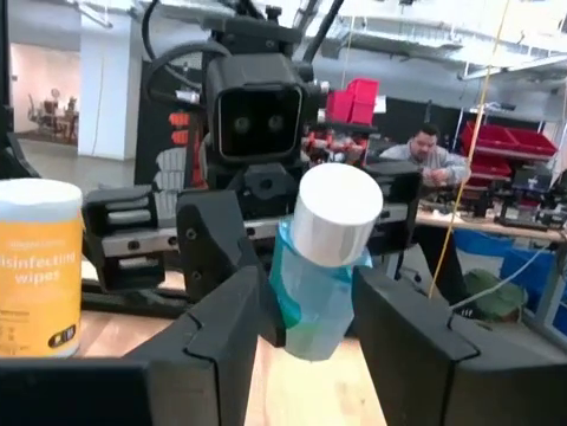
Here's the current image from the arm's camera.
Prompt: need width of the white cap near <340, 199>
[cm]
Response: 2.1 centimetres

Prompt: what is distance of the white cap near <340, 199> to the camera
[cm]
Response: 10.2 centimetres

